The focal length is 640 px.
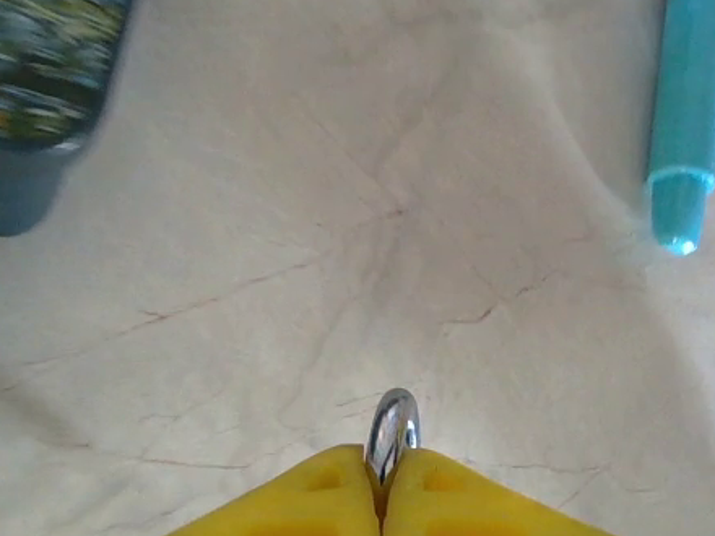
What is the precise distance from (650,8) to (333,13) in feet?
0.730

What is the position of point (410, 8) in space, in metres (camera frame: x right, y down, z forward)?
(0.022, -0.109, 0.264)

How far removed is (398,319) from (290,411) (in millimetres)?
53

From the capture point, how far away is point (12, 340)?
169 mm

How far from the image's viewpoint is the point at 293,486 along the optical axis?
0.261 feet

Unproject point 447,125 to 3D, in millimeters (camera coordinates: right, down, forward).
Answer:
(37, -59, 261)

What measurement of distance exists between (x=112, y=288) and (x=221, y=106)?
7.0cm

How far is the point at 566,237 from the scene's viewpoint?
11.22 inches

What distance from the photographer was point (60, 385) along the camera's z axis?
17.3cm

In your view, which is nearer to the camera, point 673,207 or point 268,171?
point 268,171

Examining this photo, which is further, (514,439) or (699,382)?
(699,382)

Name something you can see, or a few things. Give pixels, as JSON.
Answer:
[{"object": "padlock", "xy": [392, 424]}]

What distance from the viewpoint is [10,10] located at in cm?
11.2

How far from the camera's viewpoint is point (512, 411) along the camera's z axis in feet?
0.821

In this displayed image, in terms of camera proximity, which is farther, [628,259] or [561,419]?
[628,259]

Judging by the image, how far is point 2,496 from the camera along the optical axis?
16.2cm

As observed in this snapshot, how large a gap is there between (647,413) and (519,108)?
0.500 ft

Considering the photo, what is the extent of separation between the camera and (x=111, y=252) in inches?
7.32
